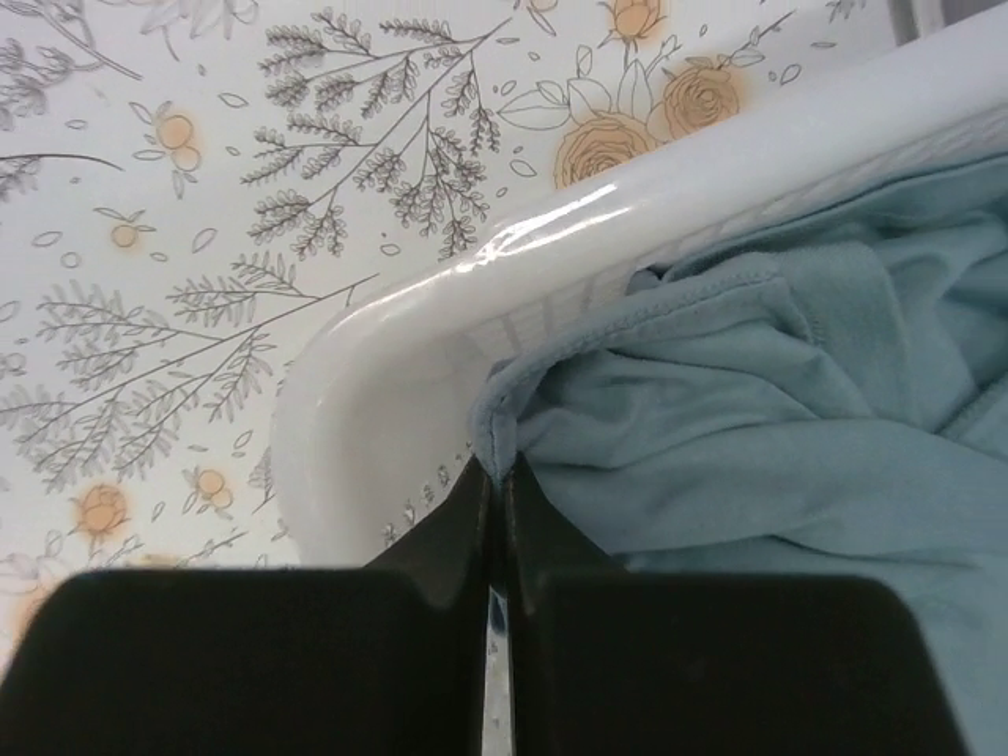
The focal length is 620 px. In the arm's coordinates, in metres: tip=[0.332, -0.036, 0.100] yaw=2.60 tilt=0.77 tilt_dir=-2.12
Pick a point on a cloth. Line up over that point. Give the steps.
Cloth: pixel (785, 405)
Going straight down, the gripper lands at: (502, 413)
Gap right in the picture ~ 0.083 m
Gap up in the picture ~ 0.010 m
Picture right, in the arm's axes = (cos(yaw), sin(yaw)) = (cos(2.60), sin(2.60)) = (-0.857, 0.516)
Picture up, in the arm's axes = (-sin(yaw), cos(yaw)) = (-0.516, -0.857)
Move = gap right * picture right + gap up * picture up = 0.083 * (-0.857, 0.516) + 0.010 * (-0.516, -0.857) = (-0.076, 0.034) m
Target = tip + move = (0.332, -0.036) + (-0.076, 0.034) = (0.256, -0.002) m
Distance to move = sqrt((-0.076)**2 + 0.034**2) = 0.083 m
Already lined up (within 0.02 m)? 0.083 >= 0.02, so no
